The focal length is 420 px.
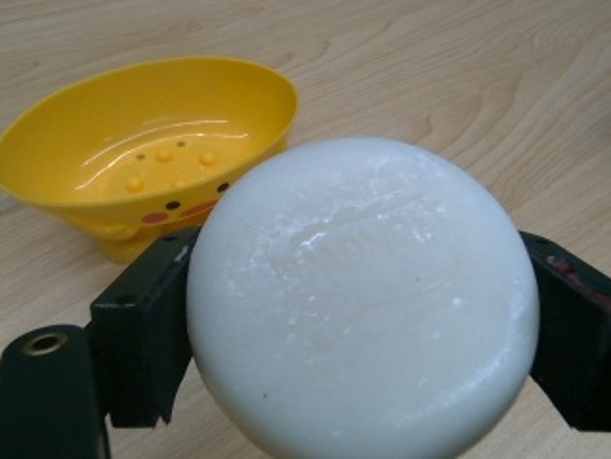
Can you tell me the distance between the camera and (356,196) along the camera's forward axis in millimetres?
78

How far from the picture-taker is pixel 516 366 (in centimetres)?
6.8

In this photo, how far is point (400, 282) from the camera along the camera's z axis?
2.80 inches

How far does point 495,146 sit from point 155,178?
0.215 m

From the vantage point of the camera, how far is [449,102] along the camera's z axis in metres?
0.292

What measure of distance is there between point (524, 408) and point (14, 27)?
37.4cm

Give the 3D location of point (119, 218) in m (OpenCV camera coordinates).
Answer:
(-0.072, -0.004, 0.161)

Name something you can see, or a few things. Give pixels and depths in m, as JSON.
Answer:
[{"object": "yellow soap dish", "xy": [146, 148], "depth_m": 0.201}, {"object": "white round soap", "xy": [361, 295], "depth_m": 0.071}]

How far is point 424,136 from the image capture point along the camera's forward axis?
10.63 inches

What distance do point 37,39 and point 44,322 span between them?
20.0 centimetres

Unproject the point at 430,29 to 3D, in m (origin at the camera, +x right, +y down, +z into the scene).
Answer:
(0.102, -0.163, 0.337)

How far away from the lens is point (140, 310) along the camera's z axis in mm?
65

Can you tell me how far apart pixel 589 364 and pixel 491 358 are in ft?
0.054

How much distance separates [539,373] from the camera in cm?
7.9

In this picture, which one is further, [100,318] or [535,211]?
[535,211]

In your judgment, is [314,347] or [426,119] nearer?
[314,347]

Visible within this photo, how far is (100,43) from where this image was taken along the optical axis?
0.909 ft
